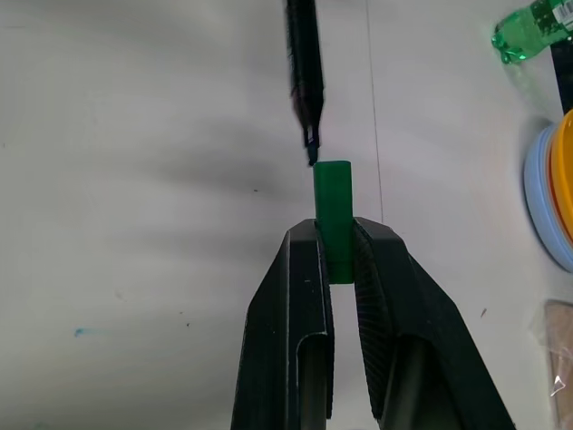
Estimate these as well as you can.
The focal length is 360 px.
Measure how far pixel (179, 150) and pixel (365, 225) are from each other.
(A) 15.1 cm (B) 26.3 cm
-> A
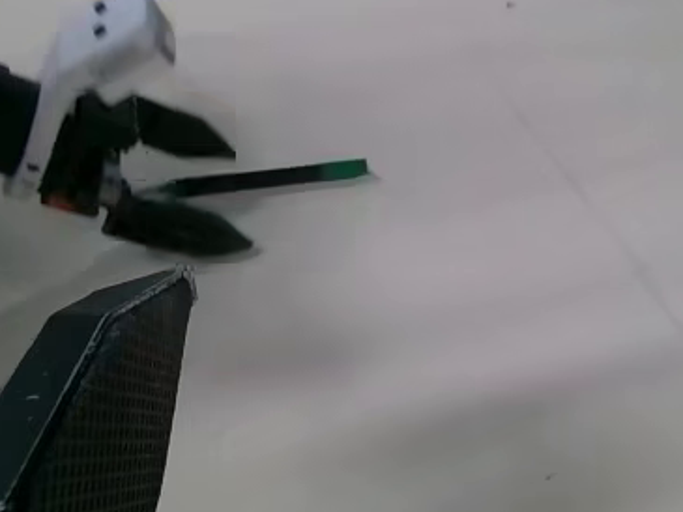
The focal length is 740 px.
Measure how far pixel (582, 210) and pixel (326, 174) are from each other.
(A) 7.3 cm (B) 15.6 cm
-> B
